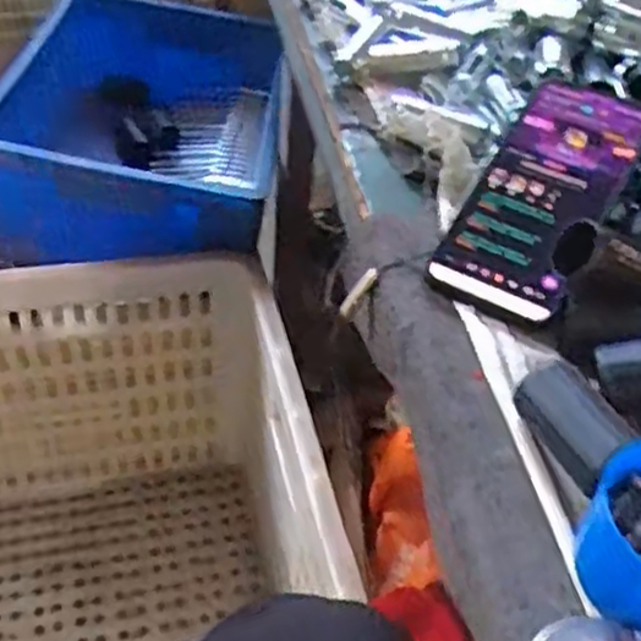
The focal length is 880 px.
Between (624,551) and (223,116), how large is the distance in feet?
2.948

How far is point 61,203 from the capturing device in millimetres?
926

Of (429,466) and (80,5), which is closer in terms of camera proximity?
(429,466)

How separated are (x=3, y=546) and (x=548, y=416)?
85.3cm

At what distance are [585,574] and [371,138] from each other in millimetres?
348

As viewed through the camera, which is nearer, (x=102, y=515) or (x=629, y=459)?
(x=629, y=459)

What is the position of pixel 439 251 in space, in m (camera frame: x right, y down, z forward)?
(0.069, -0.040, 0.504)

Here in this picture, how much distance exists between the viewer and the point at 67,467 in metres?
1.107

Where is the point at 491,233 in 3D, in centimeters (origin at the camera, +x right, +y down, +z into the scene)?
(9.8, -5.0, 50.3)

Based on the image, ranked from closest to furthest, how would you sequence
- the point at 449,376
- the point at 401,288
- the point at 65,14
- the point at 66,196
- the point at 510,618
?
the point at 510,618, the point at 449,376, the point at 401,288, the point at 66,196, the point at 65,14

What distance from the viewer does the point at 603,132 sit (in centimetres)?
52.2

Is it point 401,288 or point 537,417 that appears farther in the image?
point 401,288

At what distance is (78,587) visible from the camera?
101.2cm

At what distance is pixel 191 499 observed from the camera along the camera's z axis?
3.650 ft

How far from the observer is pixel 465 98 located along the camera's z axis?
0.623 m

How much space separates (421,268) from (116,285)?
0.478 meters

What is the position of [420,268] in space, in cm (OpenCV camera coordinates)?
(5.8, -3.0, 50.8)

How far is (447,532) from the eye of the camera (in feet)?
1.319

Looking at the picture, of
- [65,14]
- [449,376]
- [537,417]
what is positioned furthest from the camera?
[65,14]

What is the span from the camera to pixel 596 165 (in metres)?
0.517

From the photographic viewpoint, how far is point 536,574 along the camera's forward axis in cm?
37.6

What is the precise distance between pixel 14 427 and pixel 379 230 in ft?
2.084

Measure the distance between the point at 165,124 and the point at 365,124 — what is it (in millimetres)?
548
